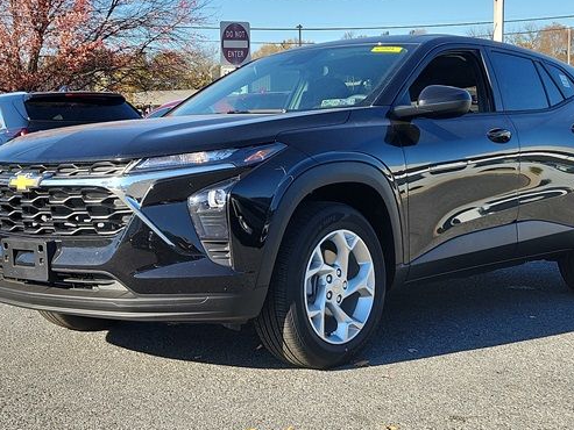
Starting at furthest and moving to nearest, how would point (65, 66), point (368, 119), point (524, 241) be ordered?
point (65, 66) > point (524, 241) > point (368, 119)

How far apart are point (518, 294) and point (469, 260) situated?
141 centimetres

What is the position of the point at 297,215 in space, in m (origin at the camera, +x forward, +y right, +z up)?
(3.85, 0.05, 0.00)

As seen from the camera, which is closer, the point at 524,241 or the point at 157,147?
the point at 157,147

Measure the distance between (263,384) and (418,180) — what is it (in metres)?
1.41

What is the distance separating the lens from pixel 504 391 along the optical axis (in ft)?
12.2

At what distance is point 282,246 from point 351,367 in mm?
775

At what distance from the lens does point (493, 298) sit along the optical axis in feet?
19.1

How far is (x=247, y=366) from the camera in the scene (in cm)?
409

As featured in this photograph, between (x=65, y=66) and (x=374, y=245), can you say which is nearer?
(x=374, y=245)

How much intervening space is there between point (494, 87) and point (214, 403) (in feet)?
9.50

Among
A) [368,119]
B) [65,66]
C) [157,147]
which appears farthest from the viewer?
[65,66]

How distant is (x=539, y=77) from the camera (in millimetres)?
5628

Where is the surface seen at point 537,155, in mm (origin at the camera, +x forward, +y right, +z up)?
(5149, 1644, 394)

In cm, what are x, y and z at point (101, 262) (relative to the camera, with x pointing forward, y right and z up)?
(357, -84, -21)

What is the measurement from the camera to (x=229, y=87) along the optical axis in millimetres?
5272

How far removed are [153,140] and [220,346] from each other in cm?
138

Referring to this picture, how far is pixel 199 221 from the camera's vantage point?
352 centimetres

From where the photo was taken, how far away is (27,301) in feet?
12.6

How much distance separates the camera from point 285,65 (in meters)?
5.12

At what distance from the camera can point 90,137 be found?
387cm

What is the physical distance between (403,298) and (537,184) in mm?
1304
